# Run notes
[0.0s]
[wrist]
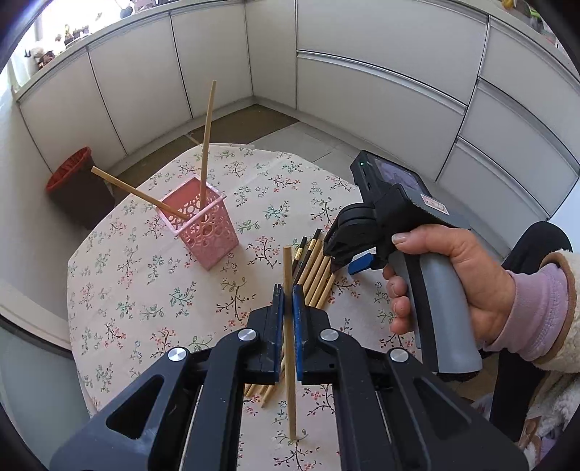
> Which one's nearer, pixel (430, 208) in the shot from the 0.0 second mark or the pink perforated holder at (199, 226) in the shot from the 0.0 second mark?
Pixel (430, 208) in the shot from the 0.0 second mark is closest.
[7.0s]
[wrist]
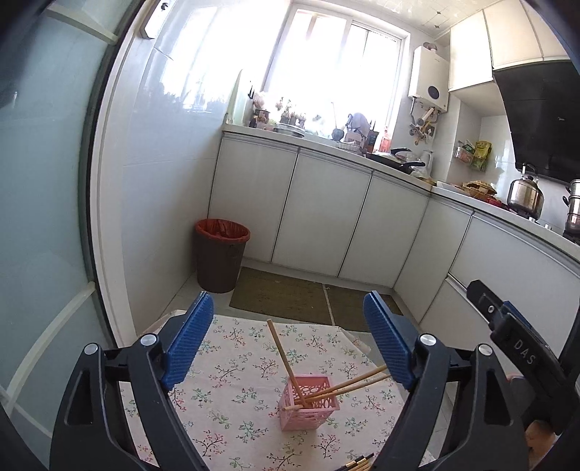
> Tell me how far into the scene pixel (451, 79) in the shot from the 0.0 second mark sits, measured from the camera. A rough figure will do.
It's 39 cm away.
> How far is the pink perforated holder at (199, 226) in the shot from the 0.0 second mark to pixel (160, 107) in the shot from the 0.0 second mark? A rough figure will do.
roughly 100 cm
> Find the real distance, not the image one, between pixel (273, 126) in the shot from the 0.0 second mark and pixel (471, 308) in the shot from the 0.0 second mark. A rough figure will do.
Estimated: 114 cm.
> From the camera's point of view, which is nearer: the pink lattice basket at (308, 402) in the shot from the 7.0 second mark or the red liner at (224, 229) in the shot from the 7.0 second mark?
The nearer one is the pink lattice basket.
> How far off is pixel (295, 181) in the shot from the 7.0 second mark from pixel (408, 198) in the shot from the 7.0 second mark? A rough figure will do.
~64 cm
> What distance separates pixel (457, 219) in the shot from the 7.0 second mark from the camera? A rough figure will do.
About 86 cm from the camera.
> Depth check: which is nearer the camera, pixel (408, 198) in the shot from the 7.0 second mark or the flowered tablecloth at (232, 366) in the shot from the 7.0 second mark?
Pretty sure it's the flowered tablecloth at (232, 366) in the shot from the 7.0 second mark.
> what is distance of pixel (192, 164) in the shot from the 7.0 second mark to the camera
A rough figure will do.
Pixel (192, 164) in the shot from the 7.0 second mark sits about 79 cm away.
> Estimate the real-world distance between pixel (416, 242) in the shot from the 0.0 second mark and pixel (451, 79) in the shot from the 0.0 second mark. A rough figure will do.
Close to 65 cm.
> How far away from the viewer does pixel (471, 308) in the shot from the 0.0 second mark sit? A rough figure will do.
About 11 cm from the camera.
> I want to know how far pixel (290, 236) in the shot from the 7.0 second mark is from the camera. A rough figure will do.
121 cm, roughly.
